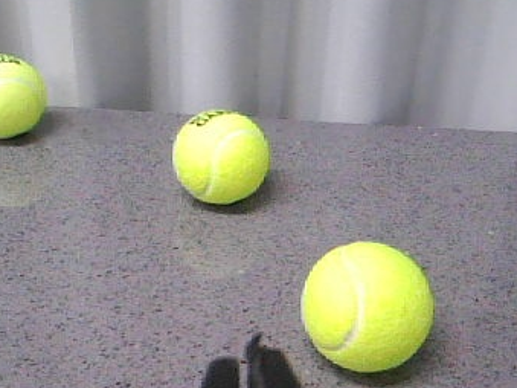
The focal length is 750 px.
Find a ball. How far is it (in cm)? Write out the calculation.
Location: (366, 307)
Edges: (301, 307), (435, 307)
Span in pixels = 435 - 301 = 134 px
Actual span: about 6.8 cm
Depth = focal length * actual span / span in pixels = 750 * 6.8 / 134 = 38.1 cm
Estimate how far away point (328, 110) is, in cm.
68.4
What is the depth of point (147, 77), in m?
0.704
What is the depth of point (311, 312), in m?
0.386
